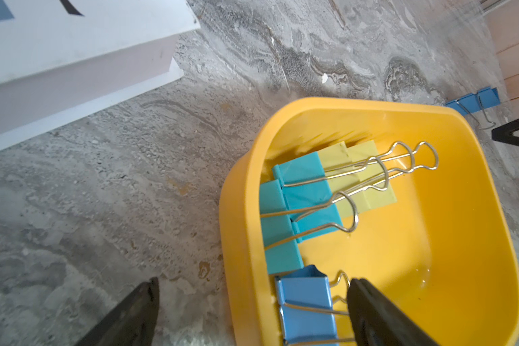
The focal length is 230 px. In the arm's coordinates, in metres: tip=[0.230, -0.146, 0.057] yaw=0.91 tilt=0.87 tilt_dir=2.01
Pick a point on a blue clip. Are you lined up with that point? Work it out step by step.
Blue clip: at (282, 256)
Going straight down, the gripper lands at: (219, 268)
Gap right in the picture ≈ 0.031 m
Gap up in the picture ≈ 0.006 m
Picture right, in the arm's axes = (cos(yaw), sin(yaw)) = (cos(0.91), sin(0.91)) = (0.614, 0.790)
Picture up, in the arm's axes = (-sin(yaw), cos(yaw)) = (-0.790, 0.614)
Move = gap right × picture right + gap up × picture up = 0.031 × (0.614, 0.790) + 0.006 × (-0.790, 0.614) = (0.014, 0.028) m
Target = tip + move = (0.230, -0.146) + (0.014, 0.028) = (0.244, -0.118) m
Distance to move = √(0.014² + 0.028²) = 0.031 m
Lined up (within 0.02 m)? 0.031 ≥ 0.02, so no
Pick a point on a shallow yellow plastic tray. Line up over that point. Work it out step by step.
Shallow yellow plastic tray: at (431, 246)
Going straight down, the gripper lands at: (219, 268)
Gap right in the picture ≈ 0.217 m
Gap up in the picture ≈ 0.004 m
Picture right, in the arm's axes = (cos(yaw), sin(yaw)) = (cos(0.91), sin(0.91)) = (0.614, 0.790)
Picture up, in the arm's axes = (-sin(yaw), cos(yaw)) = (-0.790, 0.614)
Move = gap right × picture right + gap up × picture up = 0.217 × (0.614, 0.790) + 0.004 × (-0.790, 0.614) = (0.130, 0.174) m
Target = tip + move = (0.230, -0.146) + (0.130, 0.174) = (0.360, 0.028) m
Distance to move = √(0.130² + 0.174²) = 0.217 m
Lined up before moving (within 0.02 m)? 0.217 ≥ 0.02, so no
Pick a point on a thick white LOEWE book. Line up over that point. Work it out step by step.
Thick white LOEWE book: at (58, 29)
Going straight down, the gripper lands at: (219, 268)
Gap right in the picture ≈ -0.081 m
Gap up in the picture ≈ 0.086 m
Picture right, in the arm's axes = (cos(yaw), sin(yaw)) = (cos(0.91), sin(0.91)) = (0.614, 0.790)
Picture up, in the arm's axes = (-sin(yaw), cos(yaw)) = (-0.790, 0.614)
Move = gap right × picture right + gap up × picture up = -0.081 × (0.614, 0.790) + 0.086 × (-0.790, 0.614) = (-0.118, -0.011) m
Target = tip + move = (0.230, -0.146) + (-0.118, -0.011) = (0.112, -0.157) m
Distance to move = √((-0.118)² + (-0.011)²) = 0.119 m
Lined up before moving (within 0.02 m)? 0.119 ≥ 0.02, so no
